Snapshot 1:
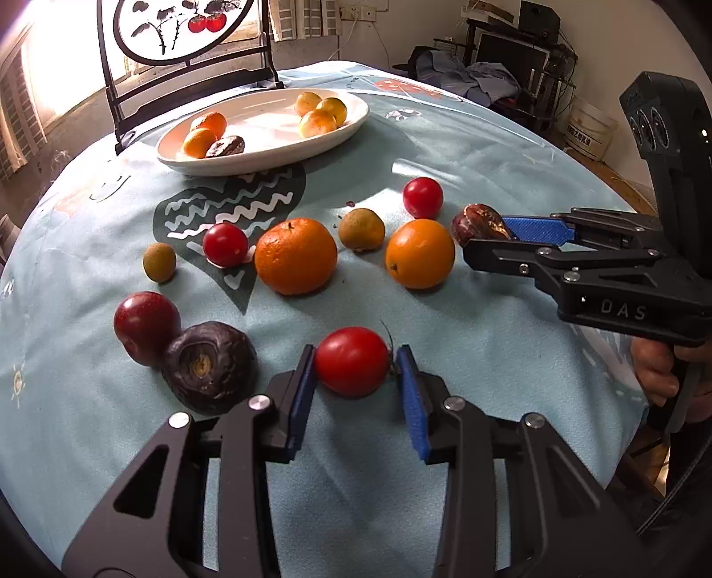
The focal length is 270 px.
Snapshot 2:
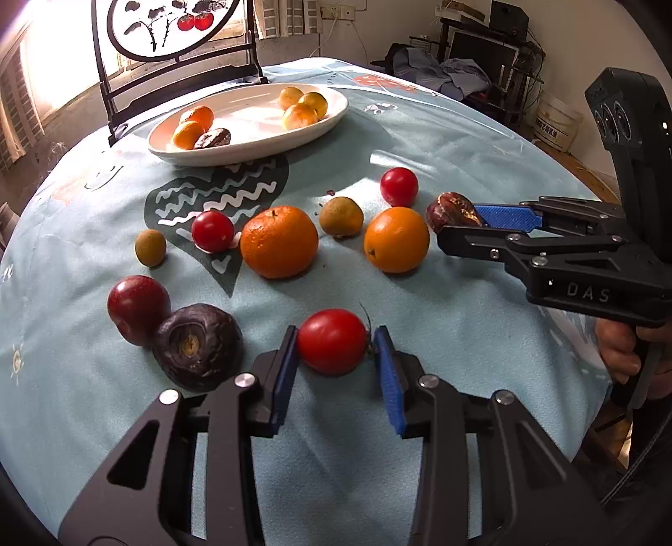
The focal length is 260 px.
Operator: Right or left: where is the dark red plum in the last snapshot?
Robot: left
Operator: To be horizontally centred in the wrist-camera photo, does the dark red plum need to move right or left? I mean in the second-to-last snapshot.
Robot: right
